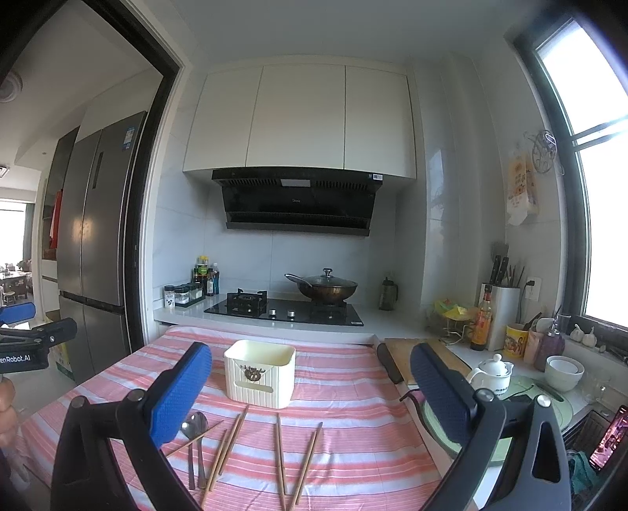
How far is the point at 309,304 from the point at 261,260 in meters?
0.432

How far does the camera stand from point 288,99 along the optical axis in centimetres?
108.1

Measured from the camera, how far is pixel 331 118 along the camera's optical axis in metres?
1.084

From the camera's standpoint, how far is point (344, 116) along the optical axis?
108.1 cm

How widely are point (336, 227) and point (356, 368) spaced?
891mm

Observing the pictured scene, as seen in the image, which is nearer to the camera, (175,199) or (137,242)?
(137,242)

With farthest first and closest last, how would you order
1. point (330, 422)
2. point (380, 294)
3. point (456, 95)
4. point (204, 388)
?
point (380, 294)
point (456, 95)
point (204, 388)
point (330, 422)

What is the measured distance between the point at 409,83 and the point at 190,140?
1.341 metres

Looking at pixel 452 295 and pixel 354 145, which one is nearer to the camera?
pixel 452 295

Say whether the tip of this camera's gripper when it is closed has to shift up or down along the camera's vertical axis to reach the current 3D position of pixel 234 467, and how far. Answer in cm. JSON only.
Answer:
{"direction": "down", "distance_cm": 31.0}

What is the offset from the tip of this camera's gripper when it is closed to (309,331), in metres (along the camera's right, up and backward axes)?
(-0.006, -0.203, -0.823)

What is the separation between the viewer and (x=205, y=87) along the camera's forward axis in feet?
3.550

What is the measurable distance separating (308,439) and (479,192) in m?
1.078

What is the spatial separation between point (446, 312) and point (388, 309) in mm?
536

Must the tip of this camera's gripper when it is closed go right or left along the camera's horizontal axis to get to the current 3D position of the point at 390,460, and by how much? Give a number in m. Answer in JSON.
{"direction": "right", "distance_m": 0.151}

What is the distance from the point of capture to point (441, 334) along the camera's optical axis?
874mm

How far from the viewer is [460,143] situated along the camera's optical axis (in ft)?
2.976

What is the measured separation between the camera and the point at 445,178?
0.977 meters

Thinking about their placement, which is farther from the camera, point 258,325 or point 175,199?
point 175,199

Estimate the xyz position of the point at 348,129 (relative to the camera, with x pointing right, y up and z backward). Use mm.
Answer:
(199, 736, -1087)

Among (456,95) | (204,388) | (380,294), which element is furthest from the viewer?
(380,294)

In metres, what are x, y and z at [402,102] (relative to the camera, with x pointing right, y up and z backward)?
(0.528, 0.968, -1.058)

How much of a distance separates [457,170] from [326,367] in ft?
3.572

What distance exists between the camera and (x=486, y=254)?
822mm

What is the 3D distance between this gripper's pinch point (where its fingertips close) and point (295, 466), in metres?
0.375

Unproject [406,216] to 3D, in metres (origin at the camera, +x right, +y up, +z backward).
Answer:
(0.546, 0.314, -1.276)

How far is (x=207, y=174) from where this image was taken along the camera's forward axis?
3.961 feet
